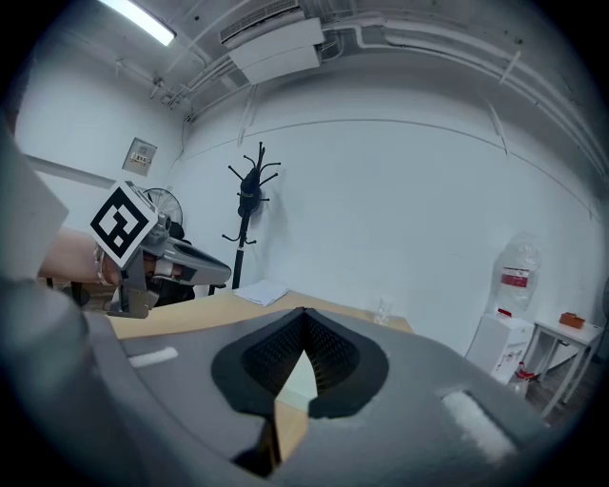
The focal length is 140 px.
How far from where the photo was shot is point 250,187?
849 mm

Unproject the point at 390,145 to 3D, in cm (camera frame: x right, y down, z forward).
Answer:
(59.7, -65.4, 80.6)

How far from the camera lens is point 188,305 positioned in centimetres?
46.8

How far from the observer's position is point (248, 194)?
85.4 cm

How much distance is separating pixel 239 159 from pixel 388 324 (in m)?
1.805

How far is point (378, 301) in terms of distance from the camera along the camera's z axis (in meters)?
0.768

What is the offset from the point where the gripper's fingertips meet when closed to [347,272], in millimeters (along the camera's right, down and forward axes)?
(272, 153, 744)

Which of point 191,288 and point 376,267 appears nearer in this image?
point 376,267

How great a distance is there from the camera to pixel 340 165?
92.3cm

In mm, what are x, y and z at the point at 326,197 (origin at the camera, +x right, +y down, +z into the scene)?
(149, -281, 939)

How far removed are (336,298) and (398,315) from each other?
1.302 feet

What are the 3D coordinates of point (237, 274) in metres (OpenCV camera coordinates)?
(-0.470, 0.247, 0.936)

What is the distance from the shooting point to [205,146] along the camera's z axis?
162.1 cm

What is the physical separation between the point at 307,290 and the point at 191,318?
682 millimetres

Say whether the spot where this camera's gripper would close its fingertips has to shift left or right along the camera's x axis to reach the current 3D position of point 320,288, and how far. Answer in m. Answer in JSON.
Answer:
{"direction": "right", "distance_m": 0.108}

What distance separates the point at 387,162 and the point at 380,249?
583mm

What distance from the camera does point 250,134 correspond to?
128.5cm

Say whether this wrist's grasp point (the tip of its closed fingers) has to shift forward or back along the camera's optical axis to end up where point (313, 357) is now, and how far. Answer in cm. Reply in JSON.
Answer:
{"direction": "back", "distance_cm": 2.1}

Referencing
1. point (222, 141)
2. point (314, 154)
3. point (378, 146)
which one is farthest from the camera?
point (222, 141)

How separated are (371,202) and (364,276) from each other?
0.459 metres

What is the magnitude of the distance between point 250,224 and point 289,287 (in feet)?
1.985

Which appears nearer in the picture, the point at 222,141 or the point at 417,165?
the point at 417,165

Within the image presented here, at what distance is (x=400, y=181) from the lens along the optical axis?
777mm

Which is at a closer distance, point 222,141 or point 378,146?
point 378,146

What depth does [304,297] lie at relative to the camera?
88.2 cm

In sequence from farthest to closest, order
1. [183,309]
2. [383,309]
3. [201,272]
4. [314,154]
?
[314,154] > [383,309] > [183,309] > [201,272]

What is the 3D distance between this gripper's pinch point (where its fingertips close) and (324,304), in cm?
79.1
